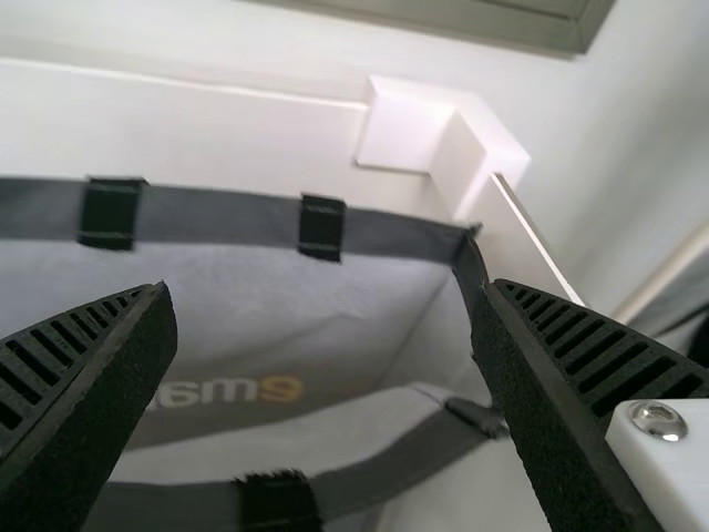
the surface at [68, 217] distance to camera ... 0.21 m
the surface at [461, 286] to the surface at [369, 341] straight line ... 0.09 m
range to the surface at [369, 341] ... 0.32 m
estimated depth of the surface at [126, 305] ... 0.10 m
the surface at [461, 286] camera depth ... 0.27 m
